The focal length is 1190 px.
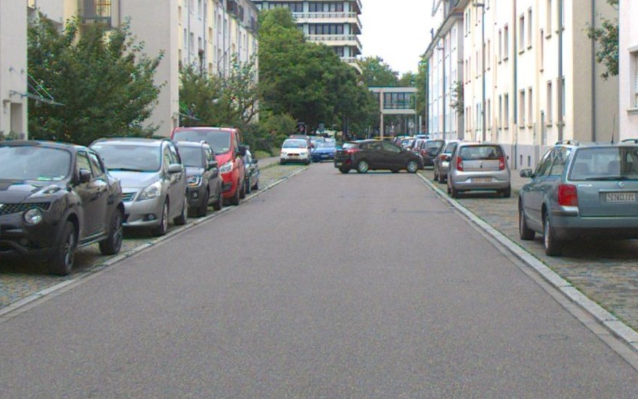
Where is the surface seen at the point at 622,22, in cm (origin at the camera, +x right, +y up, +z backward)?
(802, 444, -3091)

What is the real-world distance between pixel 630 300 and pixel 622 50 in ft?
68.5

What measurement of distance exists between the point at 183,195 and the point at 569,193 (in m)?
9.99

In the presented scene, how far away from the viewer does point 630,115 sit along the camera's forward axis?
30.2m

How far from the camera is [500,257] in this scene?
621 inches

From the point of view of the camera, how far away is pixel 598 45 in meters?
37.7

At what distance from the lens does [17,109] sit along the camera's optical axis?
3077cm

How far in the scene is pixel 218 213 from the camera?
2778cm

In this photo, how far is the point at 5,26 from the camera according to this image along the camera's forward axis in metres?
29.2

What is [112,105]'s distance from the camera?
3808 centimetres

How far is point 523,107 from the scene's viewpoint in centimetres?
5171

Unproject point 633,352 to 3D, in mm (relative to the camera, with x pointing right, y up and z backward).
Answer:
(2293, -1067, -8619)

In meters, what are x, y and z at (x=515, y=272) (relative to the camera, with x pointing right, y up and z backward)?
(2.30, -0.82, -13.94)

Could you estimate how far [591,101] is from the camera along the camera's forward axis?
37.8 m

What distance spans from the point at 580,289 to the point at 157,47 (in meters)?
42.4
